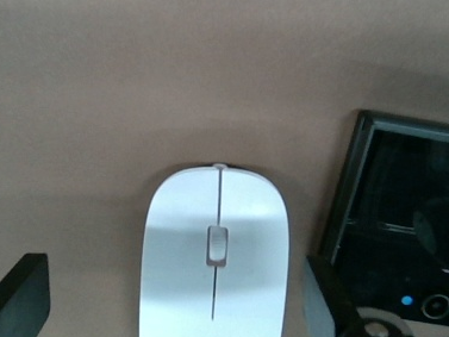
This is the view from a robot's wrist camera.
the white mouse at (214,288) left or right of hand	right
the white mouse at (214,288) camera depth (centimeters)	17
